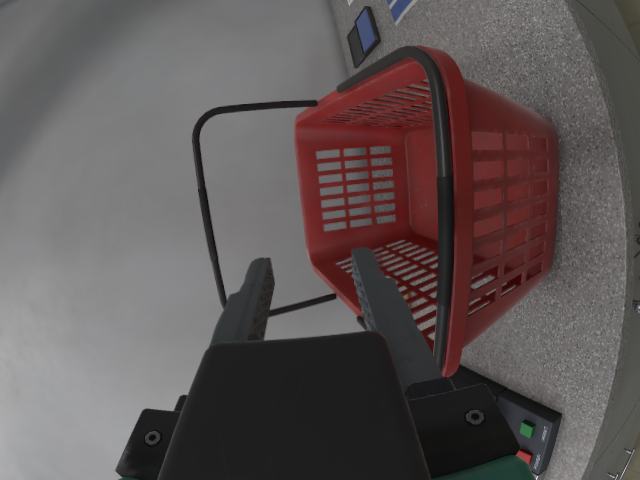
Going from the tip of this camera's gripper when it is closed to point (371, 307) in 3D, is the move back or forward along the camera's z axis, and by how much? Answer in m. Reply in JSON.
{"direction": "back", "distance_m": 0.057}

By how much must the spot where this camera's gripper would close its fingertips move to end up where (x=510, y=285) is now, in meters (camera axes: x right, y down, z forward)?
(0.261, 0.047, 0.189)

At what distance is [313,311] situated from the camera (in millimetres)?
764

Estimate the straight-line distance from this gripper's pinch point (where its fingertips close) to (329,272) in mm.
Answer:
381

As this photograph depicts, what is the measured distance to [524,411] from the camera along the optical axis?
1.137 feet

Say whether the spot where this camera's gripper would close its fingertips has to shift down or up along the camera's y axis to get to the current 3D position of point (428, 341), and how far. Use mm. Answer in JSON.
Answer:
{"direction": "down", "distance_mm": 95}

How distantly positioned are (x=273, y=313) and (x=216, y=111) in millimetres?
288

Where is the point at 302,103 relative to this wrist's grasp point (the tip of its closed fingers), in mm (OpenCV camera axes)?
(-19, -199, 220)

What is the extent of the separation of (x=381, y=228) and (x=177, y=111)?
56.2 cm

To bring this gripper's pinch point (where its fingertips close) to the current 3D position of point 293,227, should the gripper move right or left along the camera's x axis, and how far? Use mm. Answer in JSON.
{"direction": "left", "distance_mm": 60}

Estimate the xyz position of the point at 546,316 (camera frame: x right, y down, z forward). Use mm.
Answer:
(317, 107, 341)

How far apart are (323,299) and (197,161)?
268 millimetres

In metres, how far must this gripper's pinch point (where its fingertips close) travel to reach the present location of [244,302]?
0.055

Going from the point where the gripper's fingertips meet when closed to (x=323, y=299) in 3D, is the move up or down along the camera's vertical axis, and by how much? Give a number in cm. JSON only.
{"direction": "down", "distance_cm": 7.6}

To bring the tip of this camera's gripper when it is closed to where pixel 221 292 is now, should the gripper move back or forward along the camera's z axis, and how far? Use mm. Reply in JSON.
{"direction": "forward", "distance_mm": 231}

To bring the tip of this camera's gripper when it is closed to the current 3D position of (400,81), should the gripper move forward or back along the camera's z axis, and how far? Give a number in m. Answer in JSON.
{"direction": "forward", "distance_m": 0.086}

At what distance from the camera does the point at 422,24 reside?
452 mm

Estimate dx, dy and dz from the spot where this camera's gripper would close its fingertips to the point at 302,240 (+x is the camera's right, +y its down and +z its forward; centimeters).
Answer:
(-3.9, -1.3, 58.6)

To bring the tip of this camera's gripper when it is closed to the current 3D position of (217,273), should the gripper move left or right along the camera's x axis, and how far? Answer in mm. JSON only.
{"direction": "left", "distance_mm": 132}

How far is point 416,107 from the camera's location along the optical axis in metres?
0.360
